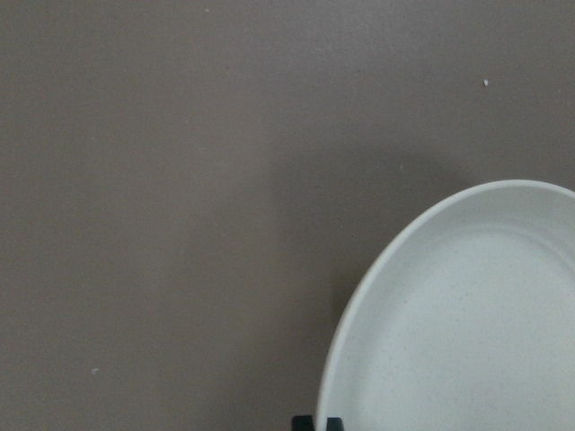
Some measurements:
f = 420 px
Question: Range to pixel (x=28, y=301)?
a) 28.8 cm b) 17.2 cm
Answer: b

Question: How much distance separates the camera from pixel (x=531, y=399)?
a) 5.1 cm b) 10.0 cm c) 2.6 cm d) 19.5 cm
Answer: d

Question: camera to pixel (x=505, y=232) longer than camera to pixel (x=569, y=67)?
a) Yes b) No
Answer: b

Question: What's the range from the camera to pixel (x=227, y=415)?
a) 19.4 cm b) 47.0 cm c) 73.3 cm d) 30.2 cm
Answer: a

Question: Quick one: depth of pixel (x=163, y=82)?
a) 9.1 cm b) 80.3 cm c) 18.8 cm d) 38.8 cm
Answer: c

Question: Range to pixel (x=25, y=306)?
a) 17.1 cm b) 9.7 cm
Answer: a

